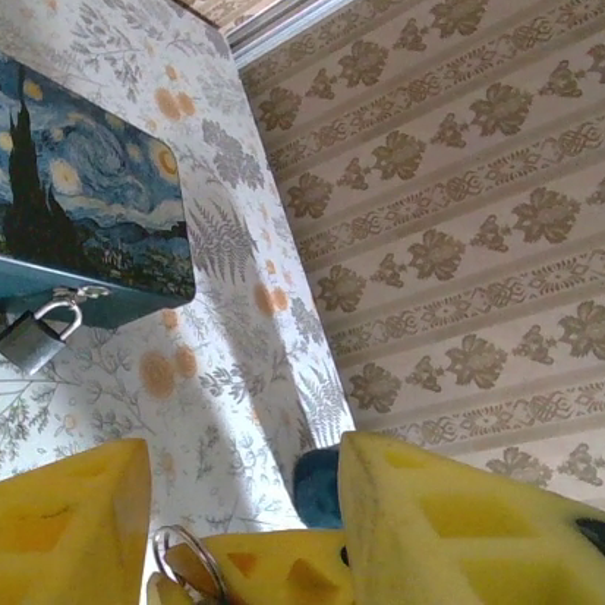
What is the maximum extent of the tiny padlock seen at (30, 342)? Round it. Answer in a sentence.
I'd put the tiny padlock seen at (30, 342) at 2 in.
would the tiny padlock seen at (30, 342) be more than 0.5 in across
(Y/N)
Y
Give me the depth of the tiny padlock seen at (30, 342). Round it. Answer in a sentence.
The depth is 13 in.
